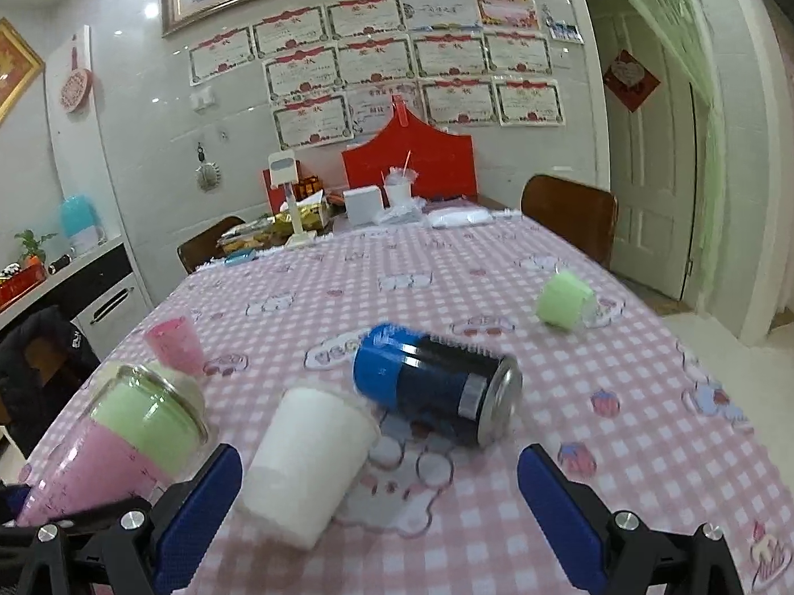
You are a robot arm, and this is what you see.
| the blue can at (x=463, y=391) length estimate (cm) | 11.9 |
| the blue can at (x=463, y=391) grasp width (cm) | 5.9 |
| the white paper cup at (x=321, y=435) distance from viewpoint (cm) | 19.4 |
